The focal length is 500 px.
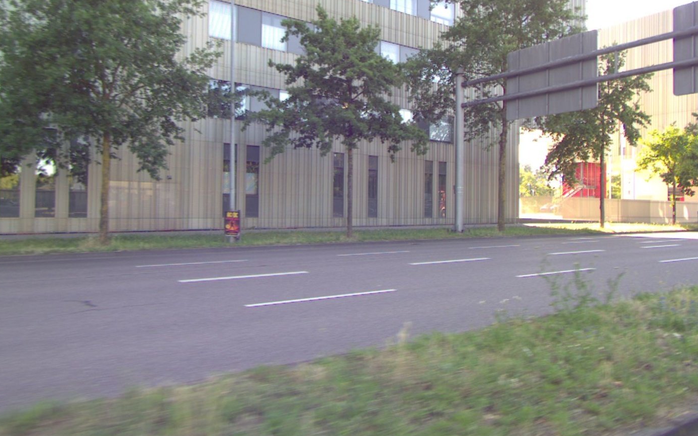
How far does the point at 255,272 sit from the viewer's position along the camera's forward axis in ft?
33.0

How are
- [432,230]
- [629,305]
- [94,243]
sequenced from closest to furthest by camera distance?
[629,305], [94,243], [432,230]

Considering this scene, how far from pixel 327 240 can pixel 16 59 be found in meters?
11.4

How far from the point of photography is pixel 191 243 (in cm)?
1581

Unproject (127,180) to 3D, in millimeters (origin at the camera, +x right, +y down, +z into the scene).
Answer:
(-10174, -1614, 21959)

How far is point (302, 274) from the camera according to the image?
31.7 feet

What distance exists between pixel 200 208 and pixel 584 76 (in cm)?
1772

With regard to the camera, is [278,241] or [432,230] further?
[432,230]

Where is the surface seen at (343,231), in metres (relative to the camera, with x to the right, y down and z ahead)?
(-0.24, 0.56, 21.25)

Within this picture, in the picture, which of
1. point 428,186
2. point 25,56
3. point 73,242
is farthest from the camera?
point 428,186

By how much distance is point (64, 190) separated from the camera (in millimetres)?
20328

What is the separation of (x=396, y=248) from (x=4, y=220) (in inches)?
621

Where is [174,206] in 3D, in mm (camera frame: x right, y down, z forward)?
(-8407, -535, 23332)

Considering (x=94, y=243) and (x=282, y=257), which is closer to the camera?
(x=282, y=257)

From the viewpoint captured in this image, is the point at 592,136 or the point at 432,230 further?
the point at 592,136

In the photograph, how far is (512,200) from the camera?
3945 cm

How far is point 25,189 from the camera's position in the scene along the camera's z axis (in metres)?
19.4

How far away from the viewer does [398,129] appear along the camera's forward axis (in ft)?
68.9

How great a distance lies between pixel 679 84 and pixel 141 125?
18277 mm

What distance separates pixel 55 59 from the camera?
11.9 m

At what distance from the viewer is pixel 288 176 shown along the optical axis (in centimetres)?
2722

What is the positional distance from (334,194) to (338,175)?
1.20 meters

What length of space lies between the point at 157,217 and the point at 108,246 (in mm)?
8862
